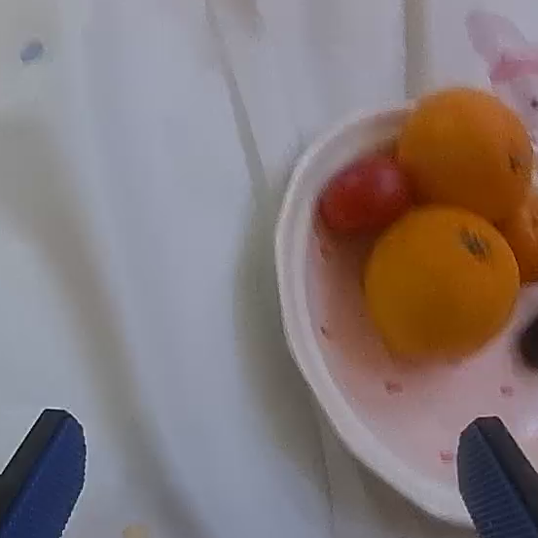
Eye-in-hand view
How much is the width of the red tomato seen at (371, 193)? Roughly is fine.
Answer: 4 cm
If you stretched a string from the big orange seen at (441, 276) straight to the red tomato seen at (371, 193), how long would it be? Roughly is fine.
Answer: 5 cm
